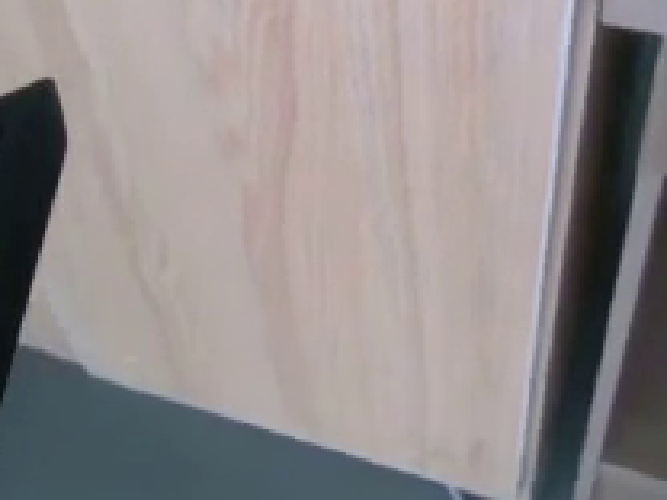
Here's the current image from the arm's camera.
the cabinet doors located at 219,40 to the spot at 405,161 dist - 126 mm
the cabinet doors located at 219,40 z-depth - 568 mm
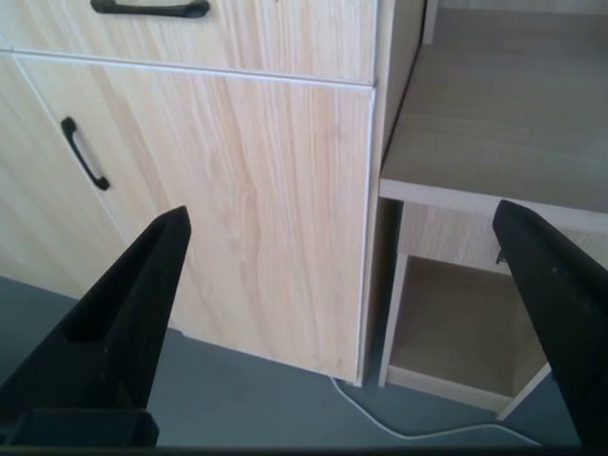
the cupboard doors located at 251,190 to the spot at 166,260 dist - 419 mm
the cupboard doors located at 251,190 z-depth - 528 mm
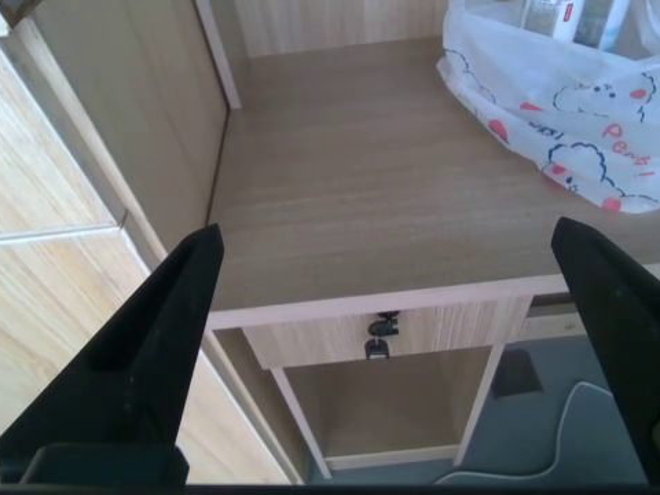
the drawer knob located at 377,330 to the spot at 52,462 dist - 372 mm
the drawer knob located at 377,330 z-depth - 423 mm
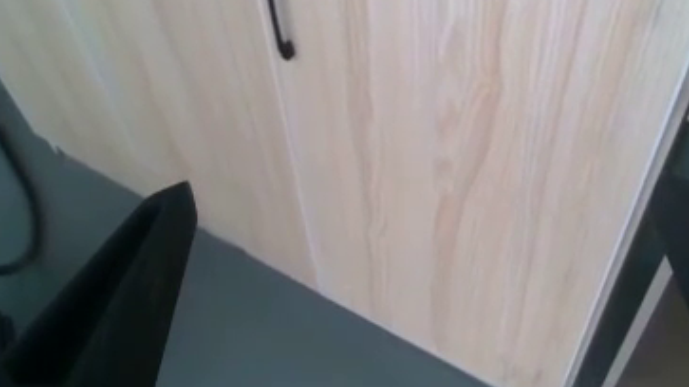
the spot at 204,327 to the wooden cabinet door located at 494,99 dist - 710 mm
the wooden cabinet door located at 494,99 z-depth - 578 mm
